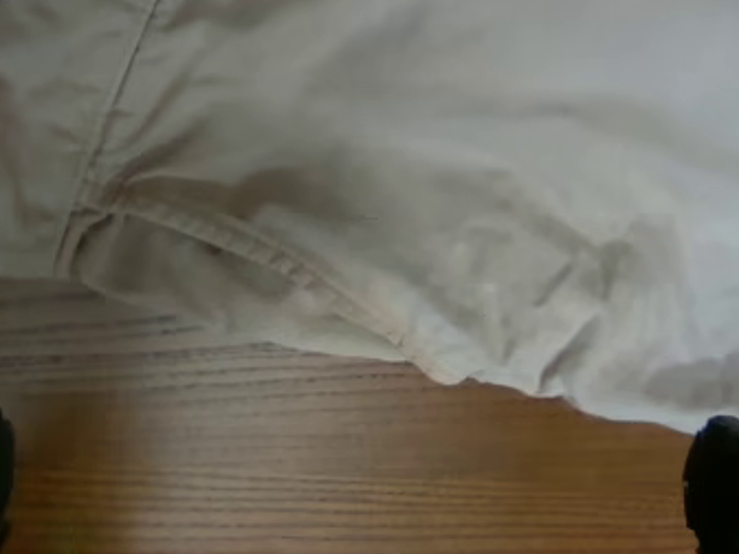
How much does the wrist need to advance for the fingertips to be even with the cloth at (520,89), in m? 0.148
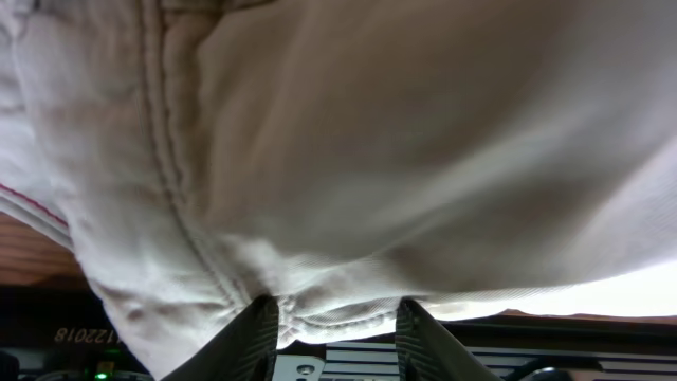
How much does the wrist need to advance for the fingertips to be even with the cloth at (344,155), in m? 0.015
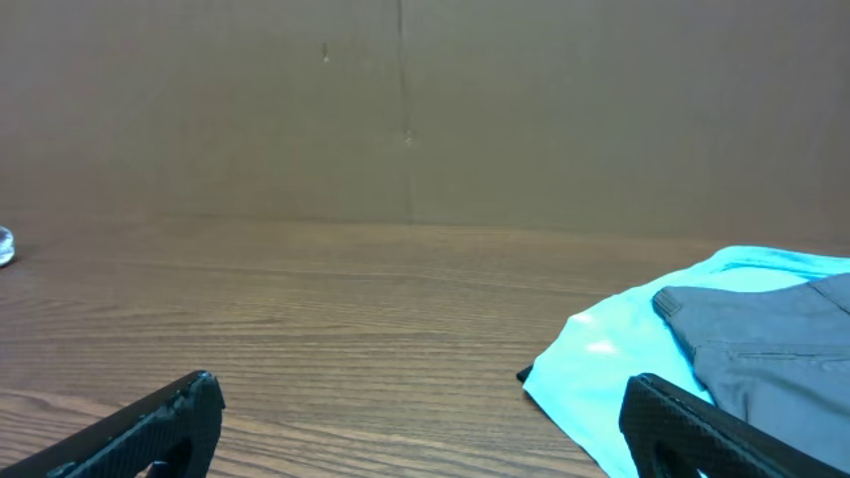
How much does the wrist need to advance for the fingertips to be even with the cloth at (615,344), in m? 0.230
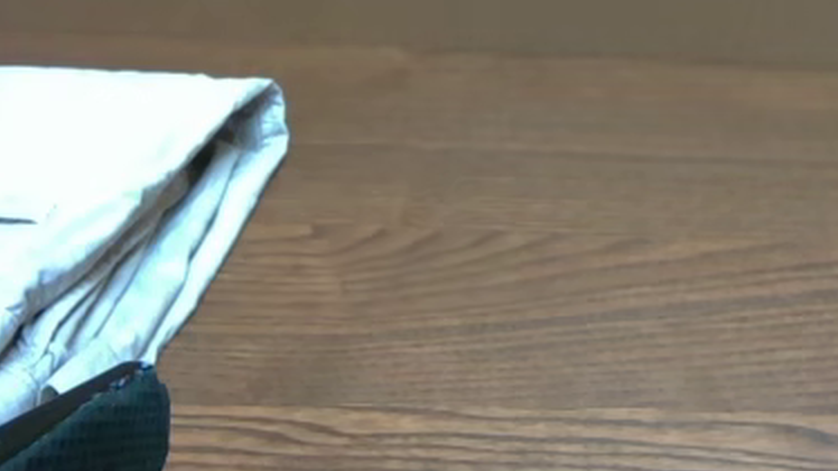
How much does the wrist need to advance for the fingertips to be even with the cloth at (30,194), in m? 0.217
